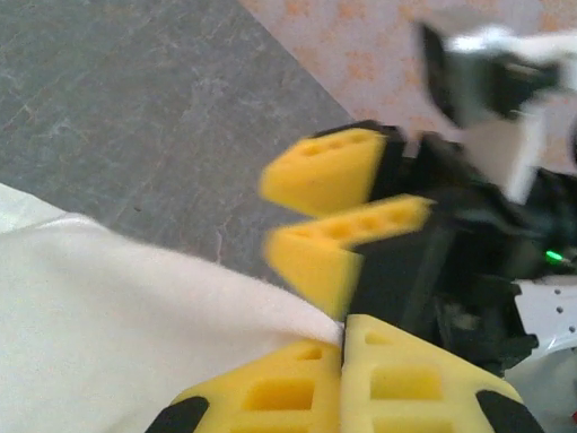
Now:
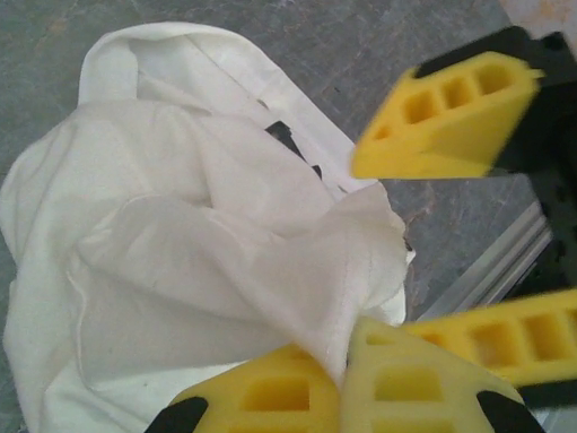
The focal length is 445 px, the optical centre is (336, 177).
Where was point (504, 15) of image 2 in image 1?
[316, 85]
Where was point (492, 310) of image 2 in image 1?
moved
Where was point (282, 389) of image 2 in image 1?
moved
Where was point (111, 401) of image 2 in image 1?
out of view
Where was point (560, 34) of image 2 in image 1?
moved
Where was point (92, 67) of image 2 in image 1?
out of view
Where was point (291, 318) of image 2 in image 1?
moved
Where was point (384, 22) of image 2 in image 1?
[185, 122]
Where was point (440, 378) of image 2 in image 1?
on the gripper
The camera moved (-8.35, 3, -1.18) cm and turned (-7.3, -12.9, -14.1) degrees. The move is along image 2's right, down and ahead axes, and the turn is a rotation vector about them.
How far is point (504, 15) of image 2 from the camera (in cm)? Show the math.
Same point in image 1: (316, 85)
Lens distortion: small
Corrected for the turn = (316, 85) rotated by (7.3, 12.9, 14.1) degrees = (449, 32)
Parallax in x = 449 - 504 = -55 px
Pixels from centre = 449 - 336 = 113 px
Depth = (focal length × move right - pixels from centre × move ahead) / parallax = (445 × (-8.35) - 113 × (-1.18)) / (-55) = (-3715.75 - (-133.34)) / (-55) = -3582.41 / (-55) = 65.1 cm
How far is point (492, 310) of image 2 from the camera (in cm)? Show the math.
Same point in image 1: it moved, so can't triangulate
Depth by eye ≈ 11.2 cm
